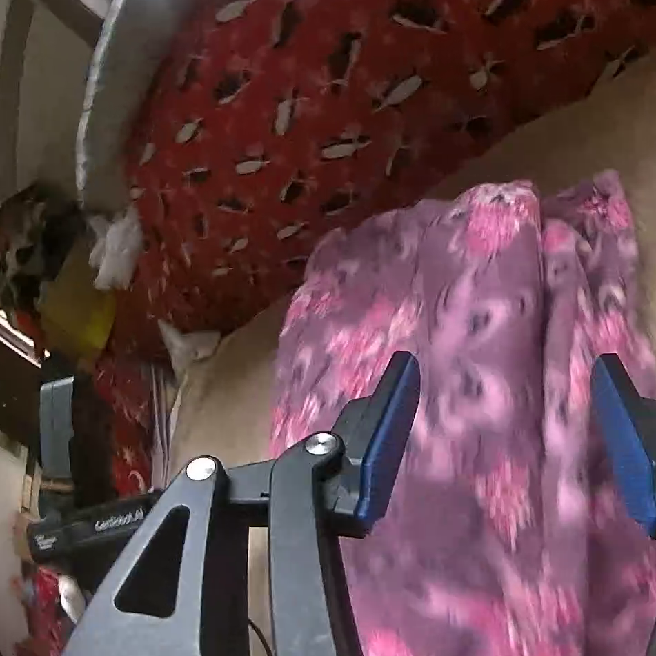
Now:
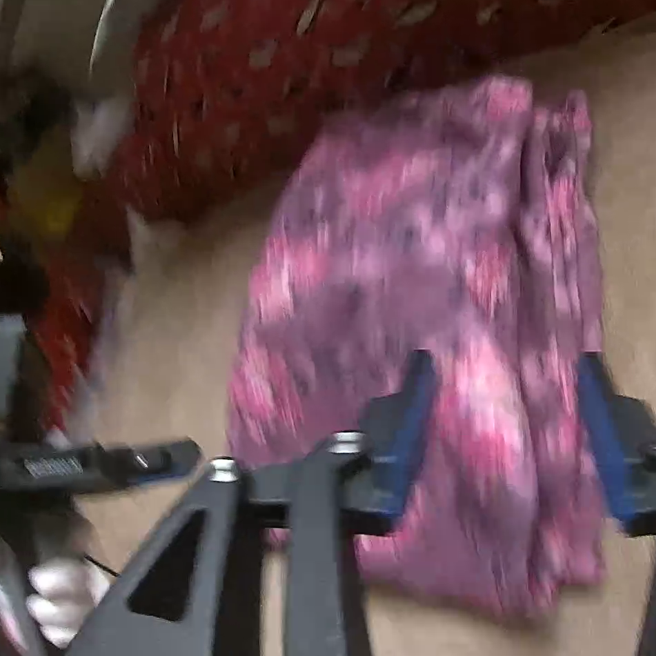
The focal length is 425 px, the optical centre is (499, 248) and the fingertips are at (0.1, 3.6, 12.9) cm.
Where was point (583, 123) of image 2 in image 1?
[621, 215]
